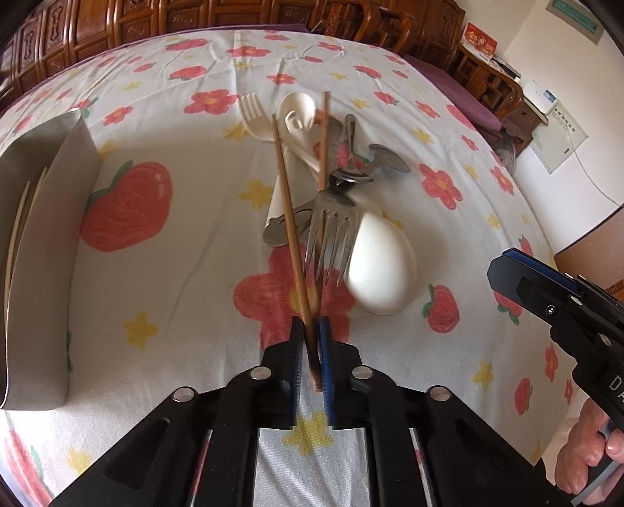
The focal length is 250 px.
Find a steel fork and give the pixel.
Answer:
[331,230]

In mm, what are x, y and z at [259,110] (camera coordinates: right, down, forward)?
(-46, -124, 190)

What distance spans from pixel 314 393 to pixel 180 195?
0.147 metres

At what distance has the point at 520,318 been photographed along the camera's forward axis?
17.2 cm

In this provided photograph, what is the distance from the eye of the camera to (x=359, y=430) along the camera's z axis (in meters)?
0.110

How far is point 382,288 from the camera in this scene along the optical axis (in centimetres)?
13.4

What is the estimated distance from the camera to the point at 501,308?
0.171m

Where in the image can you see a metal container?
[47,238]

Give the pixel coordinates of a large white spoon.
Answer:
[378,266]

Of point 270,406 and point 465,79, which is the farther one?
point 465,79

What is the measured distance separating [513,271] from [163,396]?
18.2 centimetres

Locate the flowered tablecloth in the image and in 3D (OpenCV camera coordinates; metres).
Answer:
(180, 277), at (-0.073, 0.013, 0.126)

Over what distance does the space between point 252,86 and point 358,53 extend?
1.002 ft

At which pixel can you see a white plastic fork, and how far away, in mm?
(252, 115), 187 mm

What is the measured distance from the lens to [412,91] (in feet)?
1.096

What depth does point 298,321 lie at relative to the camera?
114 mm

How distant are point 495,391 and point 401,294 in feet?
0.409

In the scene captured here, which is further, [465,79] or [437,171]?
[465,79]

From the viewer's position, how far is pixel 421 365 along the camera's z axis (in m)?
0.134

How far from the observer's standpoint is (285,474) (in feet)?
0.297

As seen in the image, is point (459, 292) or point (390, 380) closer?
point (390, 380)

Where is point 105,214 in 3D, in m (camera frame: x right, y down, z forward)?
(-0.144, -0.029, 0.129)
